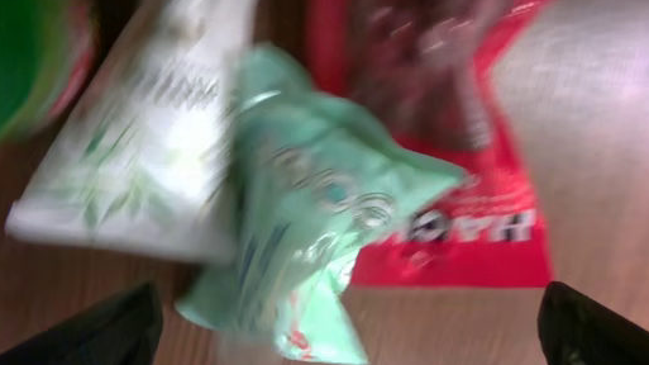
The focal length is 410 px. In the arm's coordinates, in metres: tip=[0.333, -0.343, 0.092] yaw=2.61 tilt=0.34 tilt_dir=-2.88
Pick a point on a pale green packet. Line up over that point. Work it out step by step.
Pale green packet: at (335, 184)
Going straight down, the gripper lands at: (316, 232)
Error right in the image ≈ 0.007 m
Error up in the image ≈ 0.016 m
Image right, in the arm's axes = (cos(yaw), sin(yaw)) = (cos(2.61), sin(2.61)) = (-0.862, 0.507)
Image up, in the arm's axes = (-sin(yaw), cos(yaw)) = (-0.507, -0.862)
Move = error right * image right + error up * image up = 0.007 * (-0.862, 0.507) + 0.016 * (-0.507, -0.862) = (-0.014, -0.010) m
New position = tip + move = (0.333, -0.343) + (-0.014, -0.010) = (0.319, -0.353) m
Distance to move = sqrt((-0.014)^2 + (-0.010)^2) = 0.017 m
Already lined up (within 0.02 m)? 0.017 < 0.02, so yes
